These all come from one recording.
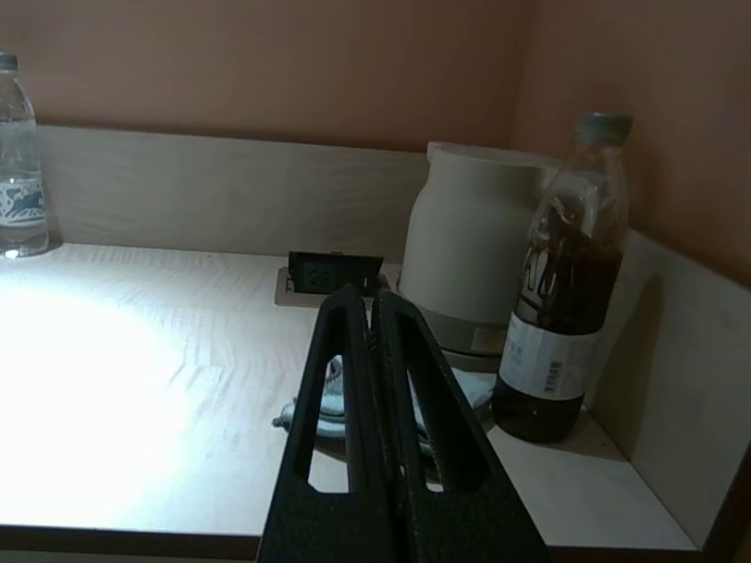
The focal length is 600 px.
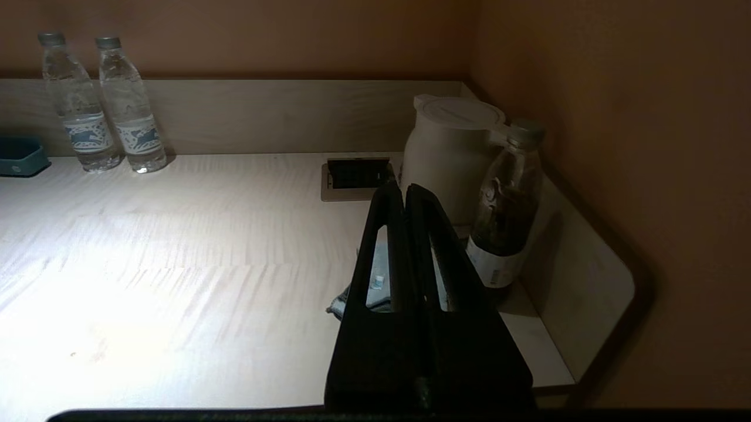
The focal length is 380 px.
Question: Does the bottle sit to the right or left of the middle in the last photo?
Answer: left

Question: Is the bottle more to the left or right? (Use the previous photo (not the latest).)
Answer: right

